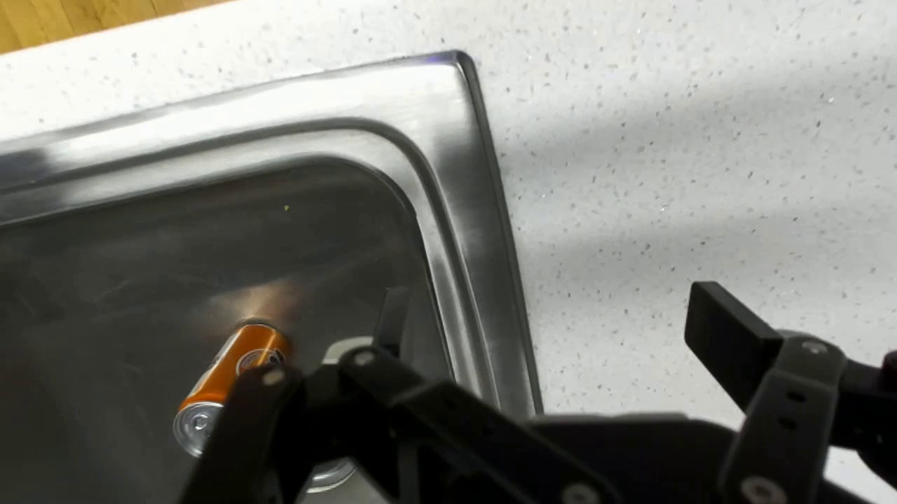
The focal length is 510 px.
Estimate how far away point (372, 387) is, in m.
0.103
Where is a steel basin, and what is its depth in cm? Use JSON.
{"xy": [315, 259], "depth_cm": 42.7}
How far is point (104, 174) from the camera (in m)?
0.273
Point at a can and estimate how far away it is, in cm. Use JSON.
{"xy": [234, 360], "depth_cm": 39.9}
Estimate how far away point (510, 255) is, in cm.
28.8
